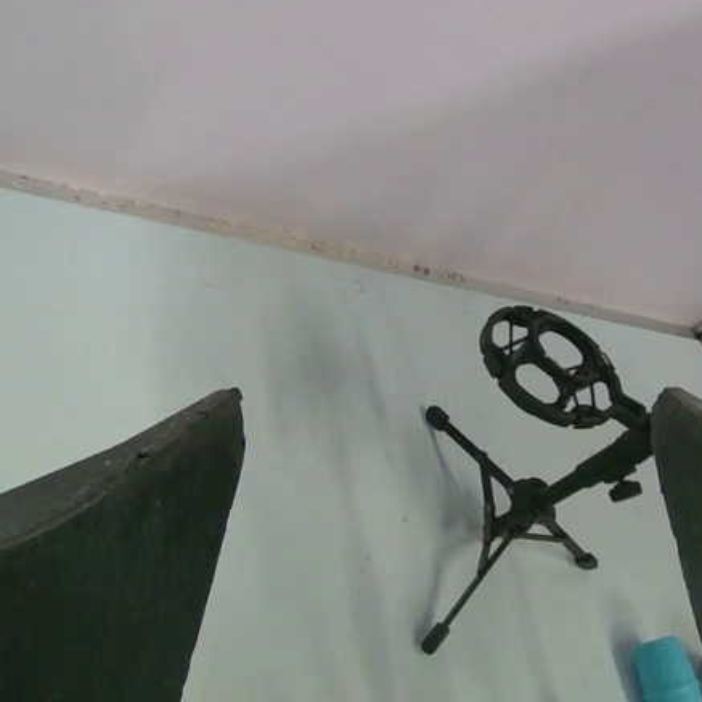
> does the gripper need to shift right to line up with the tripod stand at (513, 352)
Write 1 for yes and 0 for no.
1
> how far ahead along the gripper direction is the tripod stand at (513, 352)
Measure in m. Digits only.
0.178
